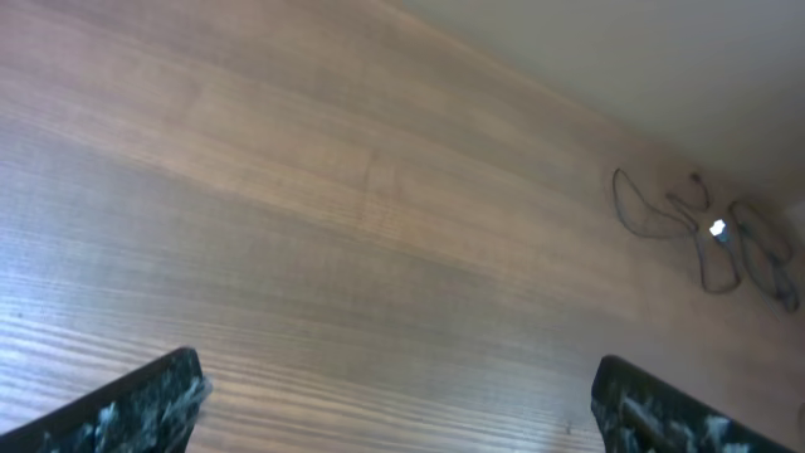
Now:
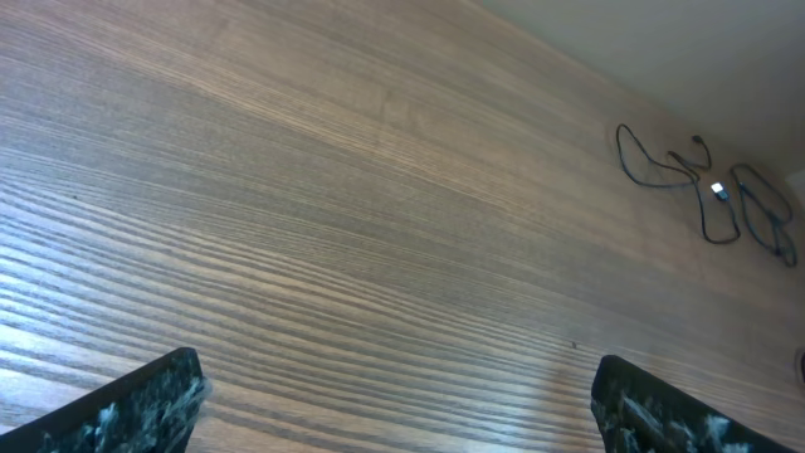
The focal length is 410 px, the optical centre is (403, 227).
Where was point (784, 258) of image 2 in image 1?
[785, 302]
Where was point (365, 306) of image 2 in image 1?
[342, 411]
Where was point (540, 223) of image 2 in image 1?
[532, 291]
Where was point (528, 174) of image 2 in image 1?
[521, 235]
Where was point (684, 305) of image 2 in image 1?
[683, 368]
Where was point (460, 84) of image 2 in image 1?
[450, 139]
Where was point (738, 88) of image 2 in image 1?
[737, 126]
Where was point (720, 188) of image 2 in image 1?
[720, 227]
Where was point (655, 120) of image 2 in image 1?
[653, 158]
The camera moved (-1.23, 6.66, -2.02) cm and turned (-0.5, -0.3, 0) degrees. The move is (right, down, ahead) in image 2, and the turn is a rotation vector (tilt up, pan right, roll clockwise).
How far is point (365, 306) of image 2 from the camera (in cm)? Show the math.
Match in image 1: (342, 411)
Lens distortion: small
Without the rotation = (342, 411) rotated by (0.5, 0.3, 0) degrees = (344, 407)
Shift in y = 407 − 306 = 101 px
Pixels from centre = 407 − 227 = 180 px
Depth = (focal length × move down − pixels from centre × move ahead) / shift = (410 × 6.66 − 180 × (-2.02)) / 101 = (2730.6 − (-363.6)) / 101 = 3094.2 / 101 = 30.6 cm
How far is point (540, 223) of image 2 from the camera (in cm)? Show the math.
Match in image 1: (532, 291)
Lens distortion: small
Without the rotation = (532, 291) rotated by (0.5, 0.3, 0) degrees = (534, 287)
Shift in y = 287 − 223 = 64 px
Pixels from centre = 287 − 227 = 60 px
Depth = (focal length × move down − pixels from centre × move ahead) / shift = (410 × 6.66 − 60 × (-2.02)) / 64 = (2730.6 − (-121.2)) / 64 = 2851.8 / 64 = 44.6 cm
